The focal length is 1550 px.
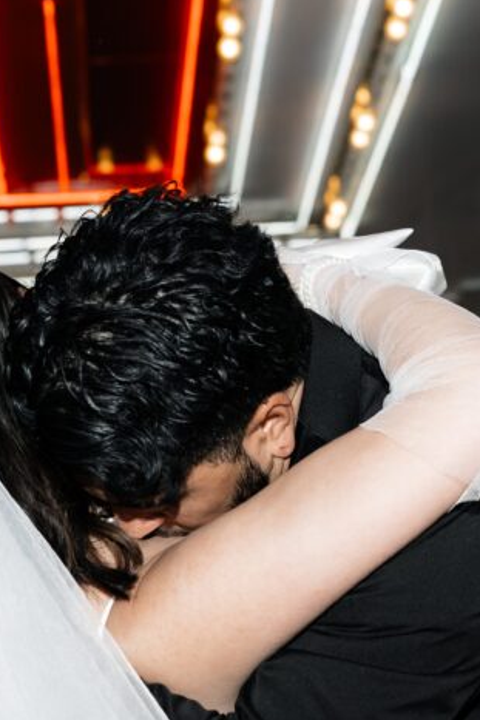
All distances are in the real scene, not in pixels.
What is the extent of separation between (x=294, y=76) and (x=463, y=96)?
87 centimetres

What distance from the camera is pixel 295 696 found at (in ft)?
4.84

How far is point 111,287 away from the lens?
1.55 meters

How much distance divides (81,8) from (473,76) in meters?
2.20

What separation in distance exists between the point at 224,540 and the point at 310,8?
5.08 meters

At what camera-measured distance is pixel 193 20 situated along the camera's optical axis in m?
5.76

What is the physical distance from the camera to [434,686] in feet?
4.79

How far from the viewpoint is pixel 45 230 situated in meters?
7.87

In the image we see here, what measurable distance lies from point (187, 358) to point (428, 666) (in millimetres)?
381

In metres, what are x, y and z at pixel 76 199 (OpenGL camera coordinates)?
(-0.72, 0.70, -6.87)

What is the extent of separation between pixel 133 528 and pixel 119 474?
0.18 metres

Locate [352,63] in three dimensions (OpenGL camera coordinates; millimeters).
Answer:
(470, 1235, -6679)

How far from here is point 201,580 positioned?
152 cm

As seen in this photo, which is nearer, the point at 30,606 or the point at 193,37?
the point at 30,606

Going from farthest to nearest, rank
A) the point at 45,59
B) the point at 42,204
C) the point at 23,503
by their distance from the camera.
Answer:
the point at 42,204, the point at 45,59, the point at 23,503

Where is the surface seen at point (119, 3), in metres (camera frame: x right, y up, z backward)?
(-0.44, 1.28, -5.74)

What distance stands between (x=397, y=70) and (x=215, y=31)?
96 centimetres

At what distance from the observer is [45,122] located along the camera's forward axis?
6113 mm

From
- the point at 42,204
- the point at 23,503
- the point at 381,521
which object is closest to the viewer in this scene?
the point at 381,521

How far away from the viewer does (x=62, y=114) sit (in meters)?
6.06

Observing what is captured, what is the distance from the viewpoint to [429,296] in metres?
1.76

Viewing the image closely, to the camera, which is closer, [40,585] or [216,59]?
[40,585]

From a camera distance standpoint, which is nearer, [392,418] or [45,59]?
[392,418]
